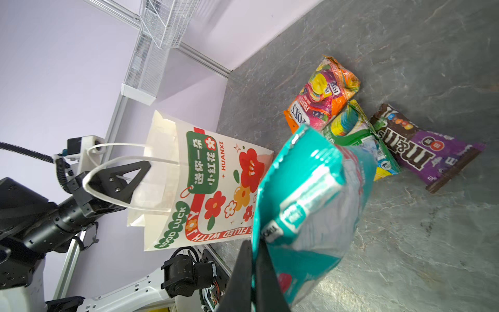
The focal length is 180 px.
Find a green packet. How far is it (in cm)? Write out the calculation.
Position in the image: (349, 130)
Opposite edges: (337, 115), (397, 173)
Span in pixels = sqrt((397 - 337)**2 + (173 - 115)**2) = 83 px
Real span ~ 12.3 cm
Depth = focal length * real span / span in pixels = 180 * 12.3 / 83 = 26.7 cm
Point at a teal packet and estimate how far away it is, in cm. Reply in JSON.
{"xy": [316, 185], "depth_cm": 8.2}
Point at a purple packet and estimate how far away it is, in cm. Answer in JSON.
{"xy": [435, 156], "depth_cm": 19.8}
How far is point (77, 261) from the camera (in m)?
0.605
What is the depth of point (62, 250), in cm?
31.5
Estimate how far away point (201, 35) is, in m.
0.726
